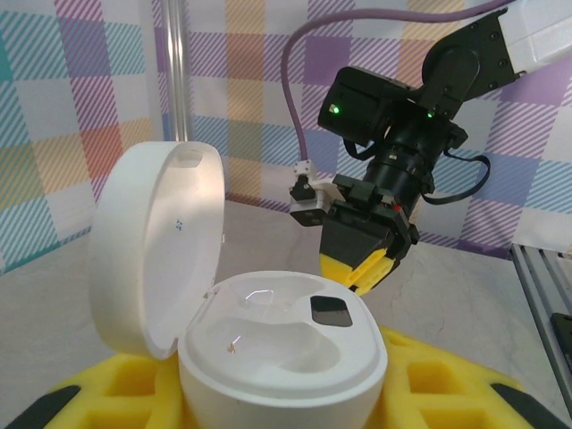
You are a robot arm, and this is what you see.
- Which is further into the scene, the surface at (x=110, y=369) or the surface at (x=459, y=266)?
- the surface at (x=459, y=266)
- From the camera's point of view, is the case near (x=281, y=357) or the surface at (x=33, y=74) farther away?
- the surface at (x=33, y=74)
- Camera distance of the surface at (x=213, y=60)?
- 75.9 centimeters
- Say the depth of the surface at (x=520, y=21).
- 26.7 centimeters
